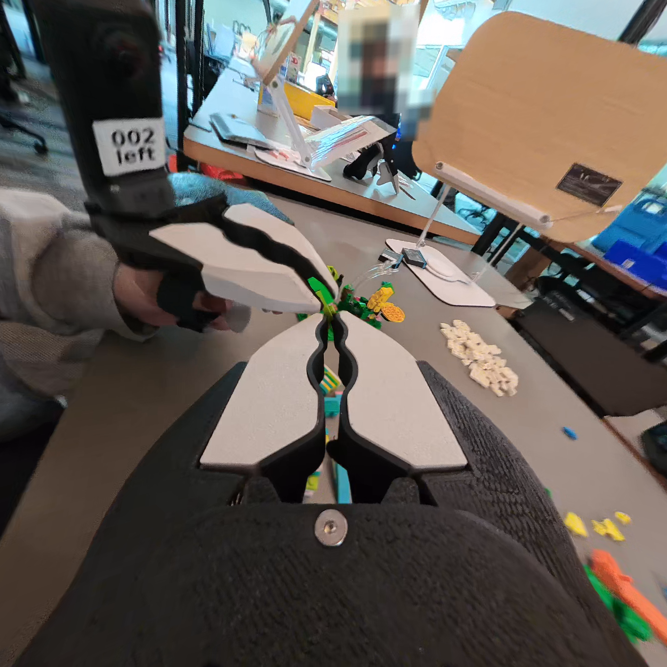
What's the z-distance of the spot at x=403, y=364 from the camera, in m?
Depth: 0.094 metres.
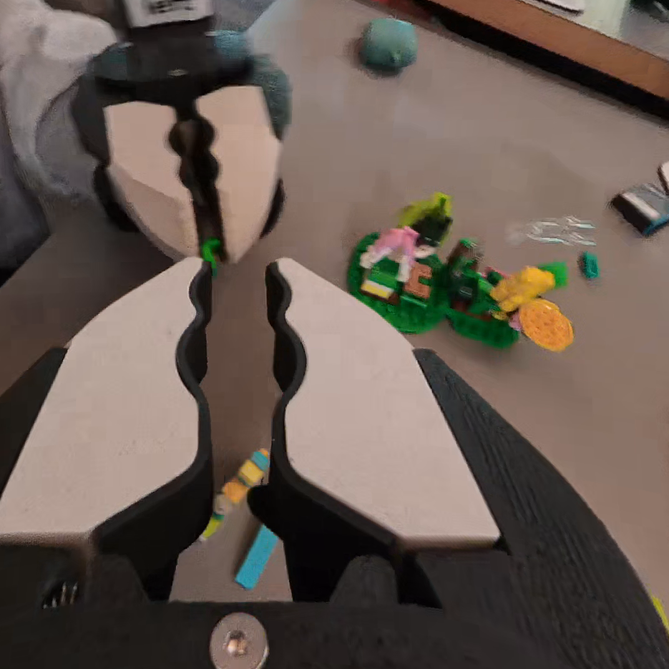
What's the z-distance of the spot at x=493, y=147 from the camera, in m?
Depth: 0.458 metres.
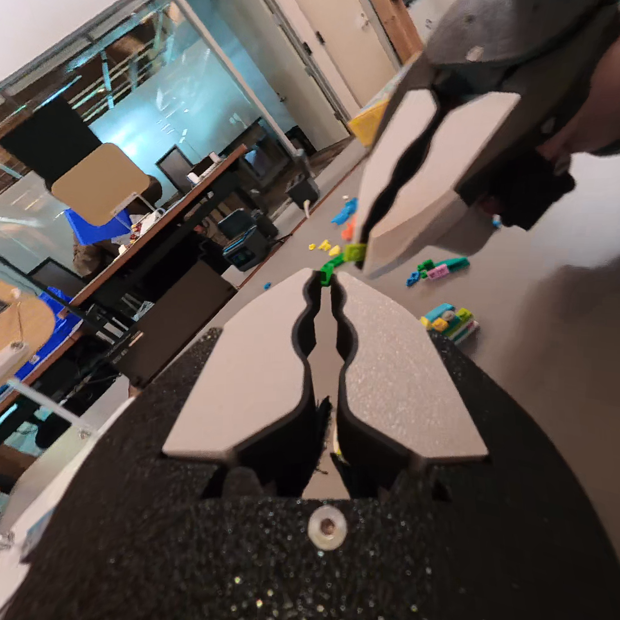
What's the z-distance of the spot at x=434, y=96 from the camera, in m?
Depth: 0.149 metres.
